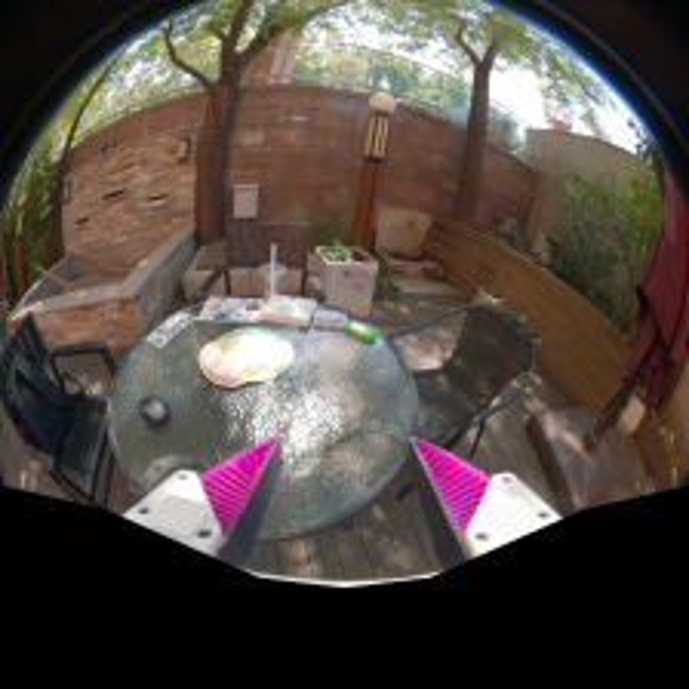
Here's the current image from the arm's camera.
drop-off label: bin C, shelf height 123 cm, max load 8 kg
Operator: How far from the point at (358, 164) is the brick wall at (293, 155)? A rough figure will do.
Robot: It's about 0.9m.
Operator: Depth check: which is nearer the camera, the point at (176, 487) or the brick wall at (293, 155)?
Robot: Going with the point at (176, 487).
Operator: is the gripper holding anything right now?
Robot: No, the jaws are open and empty.
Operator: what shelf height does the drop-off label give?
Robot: The label gives a shelf height of 123 cm.
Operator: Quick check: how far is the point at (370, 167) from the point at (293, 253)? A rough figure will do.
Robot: It comes to 1.3m.
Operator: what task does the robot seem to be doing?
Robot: Probably handling items on a table, but the exact task isn't clear.
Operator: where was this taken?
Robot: It's an outdoor patio with a wood deck, trees and a wall around it.
